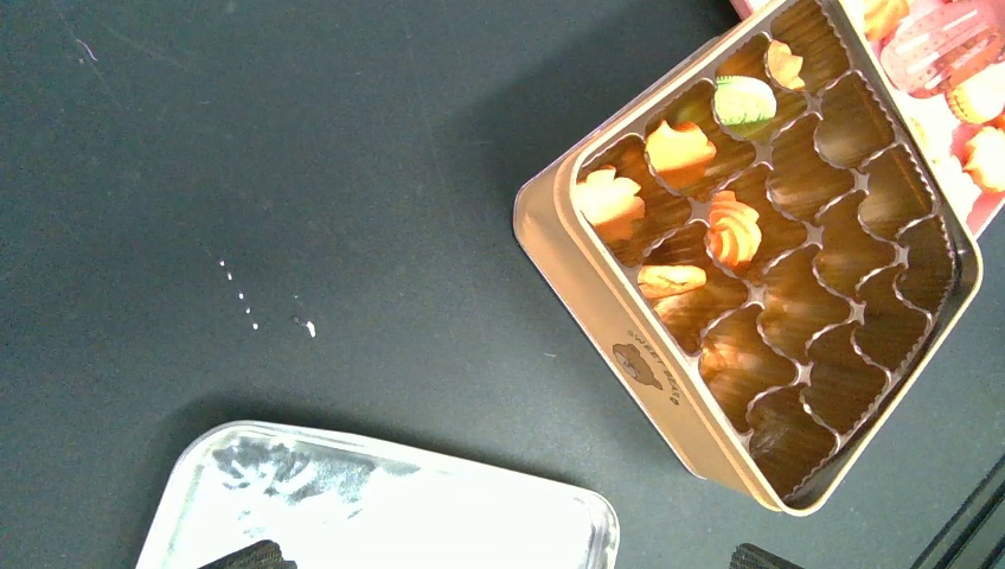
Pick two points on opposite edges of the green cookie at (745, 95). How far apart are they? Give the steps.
Actual size ≈ 2.0 cm
Edges: (745, 76), (745, 123)
Size in the image = 123 - 76 = 47 px
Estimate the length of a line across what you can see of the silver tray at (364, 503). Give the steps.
Actual size ≈ 17.4 cm
Edges: (162, 495), (600, 495)
Size in the image = 600 - 162 = 438 px
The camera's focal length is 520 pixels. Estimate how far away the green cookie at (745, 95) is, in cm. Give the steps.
Depth = focal length * actual size / size in the image = 520 * 2.0 / 47 = 22.1 cm
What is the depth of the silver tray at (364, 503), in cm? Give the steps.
Depth = focal length * actual size / size in the image = 520 * 17.4 / 438 = 20.7 cm
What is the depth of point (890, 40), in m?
0.319
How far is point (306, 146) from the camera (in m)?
0.206
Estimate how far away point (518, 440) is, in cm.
23.1
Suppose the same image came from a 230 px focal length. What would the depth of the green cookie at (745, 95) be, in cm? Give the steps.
Depth = focal length * actual size / size in the image = 230 * 2.0 / 47 = 9.8 cm
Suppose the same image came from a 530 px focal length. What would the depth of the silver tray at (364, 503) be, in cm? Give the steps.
Depth = focal length * actual size / size in the image = 530 * 17.4 / 438 = 21.1 cm
